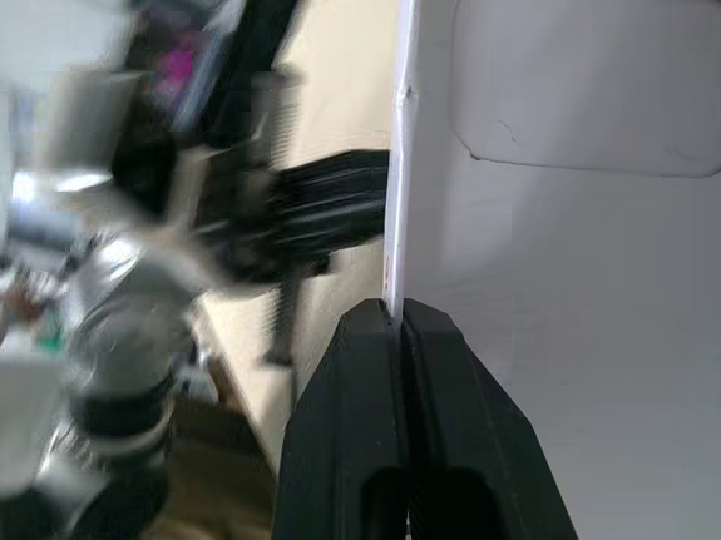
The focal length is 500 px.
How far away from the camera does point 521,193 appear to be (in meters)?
0.123

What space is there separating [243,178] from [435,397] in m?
0.112

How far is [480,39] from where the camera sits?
124mm

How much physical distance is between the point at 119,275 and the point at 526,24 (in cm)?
19.9

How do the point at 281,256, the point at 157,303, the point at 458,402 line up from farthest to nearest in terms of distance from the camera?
the point at 157,303
the point at 281,256
the point at 458,402

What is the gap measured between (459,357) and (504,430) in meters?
0.012

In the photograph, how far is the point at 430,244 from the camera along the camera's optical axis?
116mm

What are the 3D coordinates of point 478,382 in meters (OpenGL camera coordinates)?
(0.016, -0.016, -0.068)

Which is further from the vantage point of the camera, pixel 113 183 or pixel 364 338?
pixel 113 183

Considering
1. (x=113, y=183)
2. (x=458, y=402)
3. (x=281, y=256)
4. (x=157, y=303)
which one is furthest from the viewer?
(x=157, y=303)

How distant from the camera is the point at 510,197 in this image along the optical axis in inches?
4.81

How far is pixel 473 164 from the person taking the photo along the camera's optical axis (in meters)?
0.122

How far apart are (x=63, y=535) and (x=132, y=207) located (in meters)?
0.248

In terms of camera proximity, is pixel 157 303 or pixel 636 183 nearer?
pixel 636 183

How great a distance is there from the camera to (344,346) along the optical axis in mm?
74

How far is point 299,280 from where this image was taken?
0.181 m

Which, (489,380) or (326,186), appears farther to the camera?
(326,186)

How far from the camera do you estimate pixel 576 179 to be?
12.6cm

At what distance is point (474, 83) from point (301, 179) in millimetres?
64

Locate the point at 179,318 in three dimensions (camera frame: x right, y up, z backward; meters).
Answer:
(-0.094, -0.025, -0.254)

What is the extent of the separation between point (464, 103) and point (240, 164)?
2.81 inches

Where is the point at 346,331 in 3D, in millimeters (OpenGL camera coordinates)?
(-2, -10, -78)

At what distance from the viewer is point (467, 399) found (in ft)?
0.216
